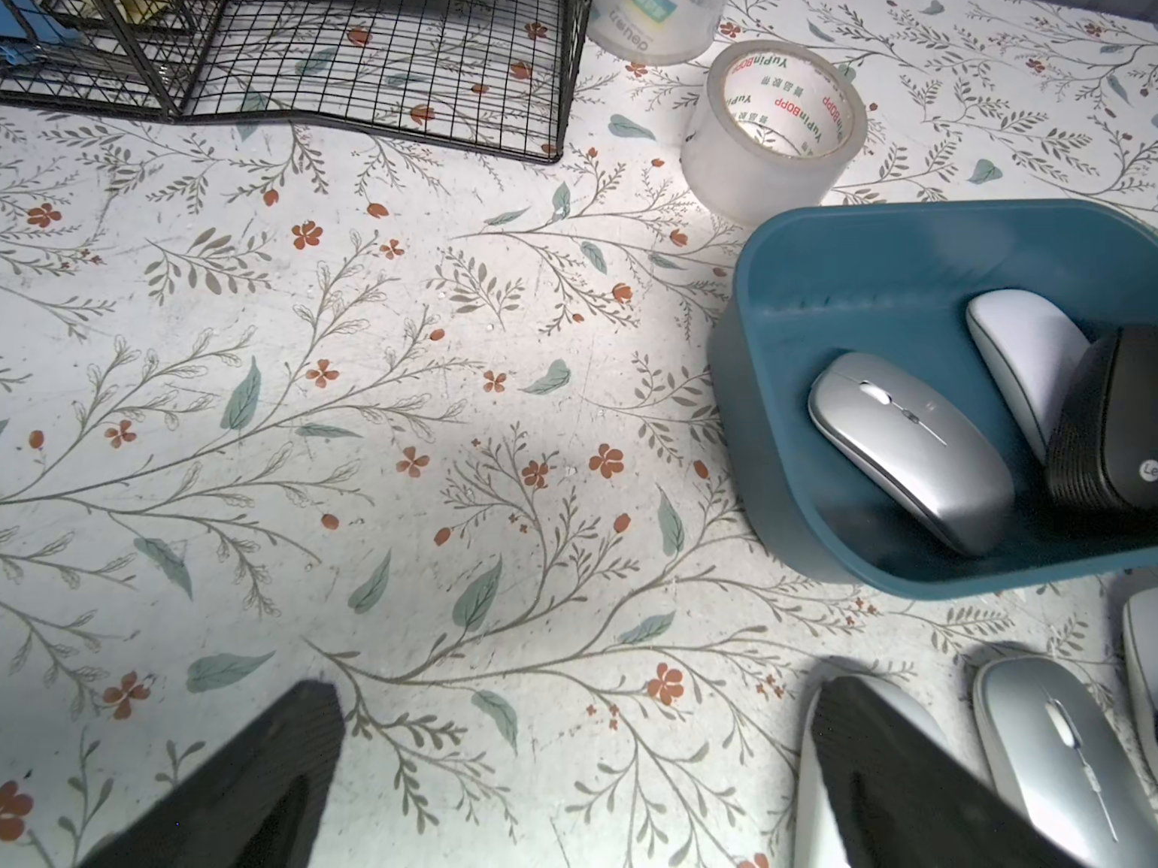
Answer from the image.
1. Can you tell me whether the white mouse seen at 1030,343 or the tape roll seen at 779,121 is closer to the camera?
The white mouse.
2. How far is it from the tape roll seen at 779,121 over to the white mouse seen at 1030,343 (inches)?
7.6 in.
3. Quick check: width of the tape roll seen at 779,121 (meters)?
0.087 m.
